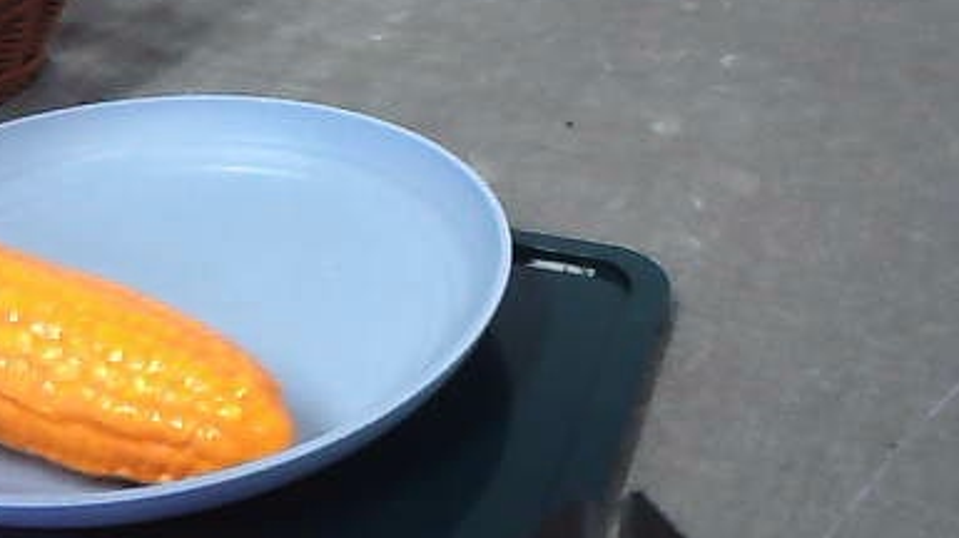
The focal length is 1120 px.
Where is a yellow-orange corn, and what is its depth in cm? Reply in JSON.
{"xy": [31, 349], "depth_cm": 25.7}
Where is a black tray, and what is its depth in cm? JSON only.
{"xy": [506, 489], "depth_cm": 28.4}
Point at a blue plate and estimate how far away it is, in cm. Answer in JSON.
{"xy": [282, 200], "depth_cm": 38.6}
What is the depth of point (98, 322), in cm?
26.3
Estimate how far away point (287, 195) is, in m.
0.389
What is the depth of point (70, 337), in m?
0.259
